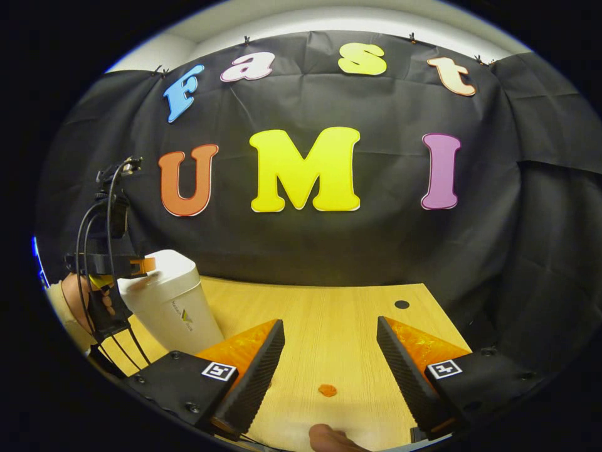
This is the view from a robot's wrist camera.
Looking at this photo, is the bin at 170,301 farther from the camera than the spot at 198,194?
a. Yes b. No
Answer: b. No
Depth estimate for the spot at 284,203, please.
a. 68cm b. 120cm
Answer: a. 68cm
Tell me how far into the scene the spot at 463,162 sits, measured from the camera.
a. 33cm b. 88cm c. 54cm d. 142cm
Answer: c. 54cm
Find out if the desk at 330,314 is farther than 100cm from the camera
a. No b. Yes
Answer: a. No
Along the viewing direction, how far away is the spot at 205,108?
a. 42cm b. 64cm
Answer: b. 64cm
